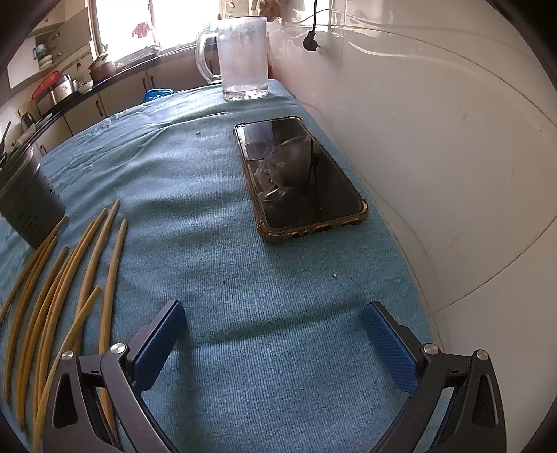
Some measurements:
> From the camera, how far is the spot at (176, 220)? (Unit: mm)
about 147 mm
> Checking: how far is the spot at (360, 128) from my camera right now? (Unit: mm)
about 338 mm
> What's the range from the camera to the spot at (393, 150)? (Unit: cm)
about 27.1 cm
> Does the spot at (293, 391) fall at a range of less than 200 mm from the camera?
yep
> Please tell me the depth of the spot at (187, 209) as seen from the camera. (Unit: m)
about 0.153 m
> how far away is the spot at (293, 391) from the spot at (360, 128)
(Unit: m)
about 0.409 m
